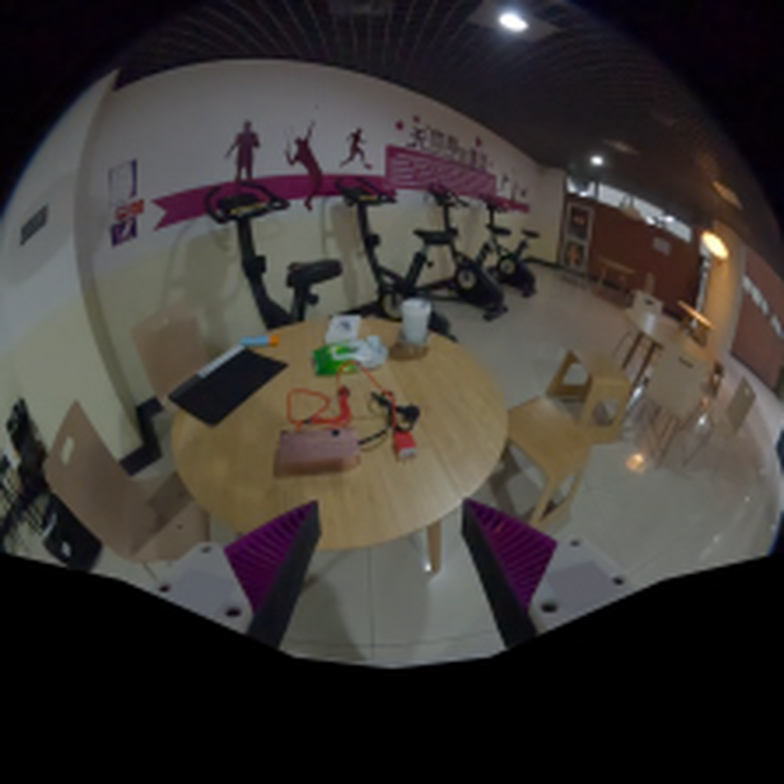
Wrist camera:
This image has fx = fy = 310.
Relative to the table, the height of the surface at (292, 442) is 3.2 cm.
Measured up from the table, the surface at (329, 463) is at 2.0 cm.
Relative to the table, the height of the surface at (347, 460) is 2.3 cm.
